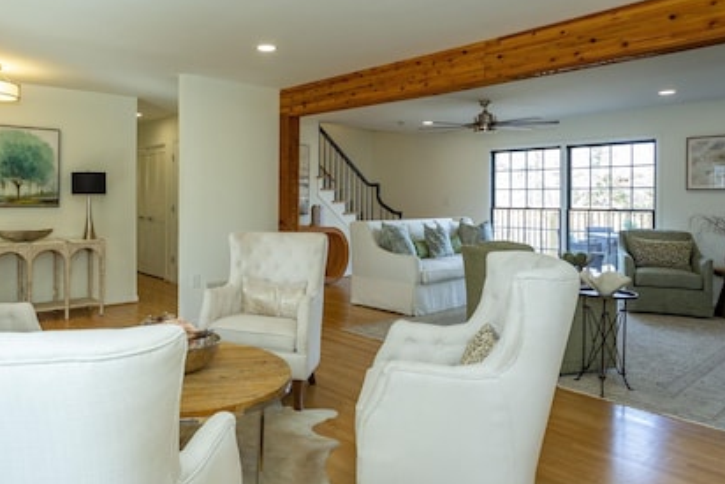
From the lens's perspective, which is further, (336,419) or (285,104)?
(285,104)

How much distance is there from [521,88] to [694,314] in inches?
117

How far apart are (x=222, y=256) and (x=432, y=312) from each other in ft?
7.62

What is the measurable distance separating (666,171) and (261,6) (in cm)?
600

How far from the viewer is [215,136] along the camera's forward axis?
509 centimetres

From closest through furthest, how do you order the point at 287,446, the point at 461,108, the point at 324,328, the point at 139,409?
the point at 139,409 → the point at 287,446 → the point at 324,328 → the point at 461,108

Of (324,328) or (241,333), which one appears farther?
(324,328)

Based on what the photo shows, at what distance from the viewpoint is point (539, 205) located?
848 centimetres

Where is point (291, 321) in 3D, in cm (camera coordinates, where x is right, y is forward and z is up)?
(-46, 342, -50)

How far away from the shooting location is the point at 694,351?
4899 mm

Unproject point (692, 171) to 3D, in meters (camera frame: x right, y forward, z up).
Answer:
(3.88, 7.01, 0.87)

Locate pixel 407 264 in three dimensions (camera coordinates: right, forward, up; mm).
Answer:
(446, 5878, -231)

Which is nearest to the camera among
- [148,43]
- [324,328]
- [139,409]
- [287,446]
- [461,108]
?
[139,409]

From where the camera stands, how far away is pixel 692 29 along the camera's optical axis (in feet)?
10.1

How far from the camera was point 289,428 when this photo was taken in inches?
117

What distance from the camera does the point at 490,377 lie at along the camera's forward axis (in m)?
1.93

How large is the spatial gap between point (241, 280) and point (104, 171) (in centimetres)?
305

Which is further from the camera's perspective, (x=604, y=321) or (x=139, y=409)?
(x=604, y=321)

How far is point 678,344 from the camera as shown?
511 cm

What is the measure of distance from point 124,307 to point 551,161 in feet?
20.6

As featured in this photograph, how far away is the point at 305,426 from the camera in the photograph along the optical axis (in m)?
3.00

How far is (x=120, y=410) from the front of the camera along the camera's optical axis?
86cm

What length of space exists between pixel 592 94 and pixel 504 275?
446 centimetres
